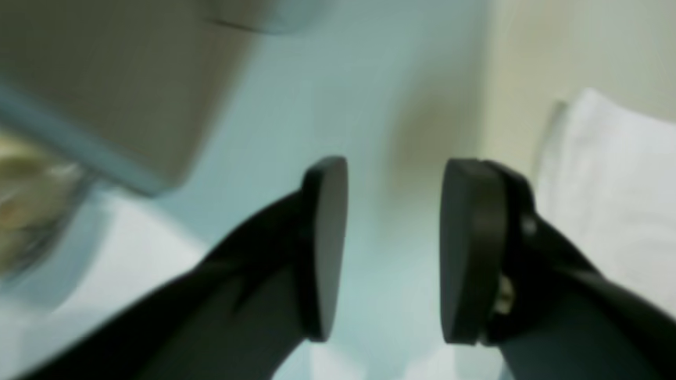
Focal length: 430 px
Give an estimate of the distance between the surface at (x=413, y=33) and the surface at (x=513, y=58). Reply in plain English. About 61 mm, straight-line.
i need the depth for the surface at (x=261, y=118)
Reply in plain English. The depth is 249 mm.
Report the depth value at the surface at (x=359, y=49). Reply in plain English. 255 mm from the camera.
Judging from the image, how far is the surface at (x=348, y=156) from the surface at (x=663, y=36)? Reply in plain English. Approximately 215 mm.
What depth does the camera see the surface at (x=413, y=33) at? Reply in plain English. Around 255 mm.
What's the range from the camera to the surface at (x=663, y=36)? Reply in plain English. Depth: 247 mm.
